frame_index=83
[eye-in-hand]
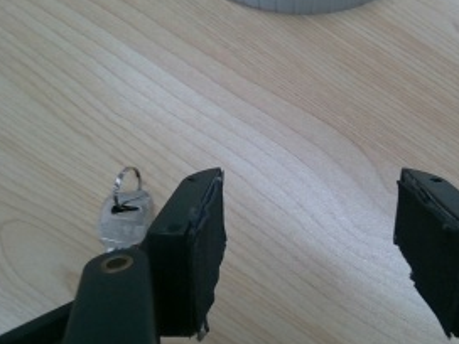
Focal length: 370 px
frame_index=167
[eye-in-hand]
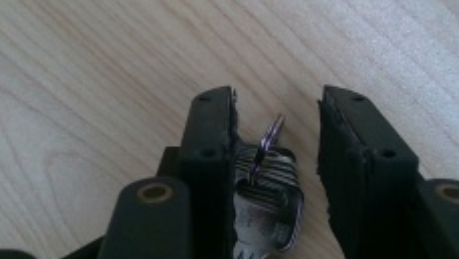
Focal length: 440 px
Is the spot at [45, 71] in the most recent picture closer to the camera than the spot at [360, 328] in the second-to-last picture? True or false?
True

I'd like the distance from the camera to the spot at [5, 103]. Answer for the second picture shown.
13.5 centimetres

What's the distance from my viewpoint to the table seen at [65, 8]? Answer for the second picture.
12.9 centimetres

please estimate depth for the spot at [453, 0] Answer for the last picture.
11.5 centimetres

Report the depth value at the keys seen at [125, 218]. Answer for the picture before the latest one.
18.1 centimetres

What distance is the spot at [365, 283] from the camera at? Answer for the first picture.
16.2 centimetres

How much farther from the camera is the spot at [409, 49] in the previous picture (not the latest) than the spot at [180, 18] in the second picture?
7.0 centimetres

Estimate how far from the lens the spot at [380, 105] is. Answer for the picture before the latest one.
18.8 centimetres

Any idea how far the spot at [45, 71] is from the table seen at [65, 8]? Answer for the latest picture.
2.0 centimetres

